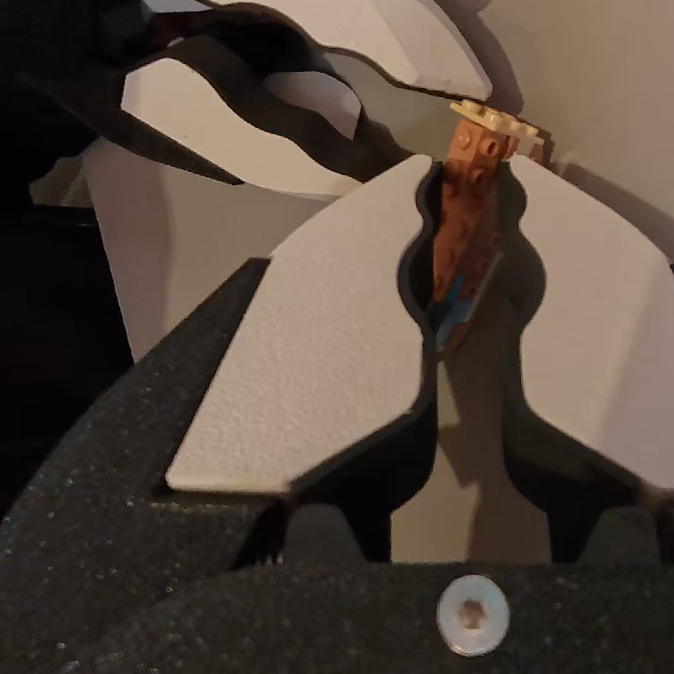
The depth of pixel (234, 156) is one hundred seventy-six millimetres.
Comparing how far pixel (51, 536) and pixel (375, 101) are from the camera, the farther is pixel (375, 101).
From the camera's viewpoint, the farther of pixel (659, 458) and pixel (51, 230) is pixel (51, 230).
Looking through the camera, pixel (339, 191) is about one hundred sixty-eight millimetres away.
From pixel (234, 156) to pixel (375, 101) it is fifty-eight millimetres.
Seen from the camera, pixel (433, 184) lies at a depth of one hundred fifteen millimetres.
